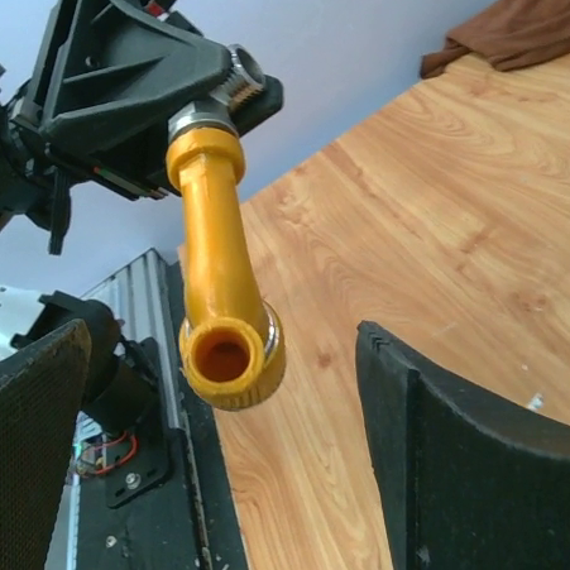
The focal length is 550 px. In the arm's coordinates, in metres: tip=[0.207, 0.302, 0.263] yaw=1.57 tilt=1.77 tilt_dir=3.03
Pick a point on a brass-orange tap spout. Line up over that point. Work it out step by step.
Brass-orange tap spout: at (218, 254)
Where the gripper would land: (223, 334)
Gap right in the picture ≈ 0.005 m
Gap up in the picture ≈ 0.020 m
Picture right, in the arm's axes = (cos(yaw), sin(yaw)) = (cos(1.57), sin(1.57)) = (0.001, 1.000)
Picture up, in the arm's axes = (-sin(yaw), cos(yaw)) = (-1.000, 0.001)
Move = gap right × picture right + gap up × picture up = 0.005 × (0.001, 1.000) + 0.020 × (-1.000, 0.001) = (-0.020, 0.005) m
Target = tip + move = (0.207, 0.302) + (-0.020, 0.005) = (0.187, 0.307) m
Distance to move = √((-0.020)² + 0.005²) = 0.021 m
Lined up to begin with (within 0.02 m)? 0.021 ≥ 0.02, so no
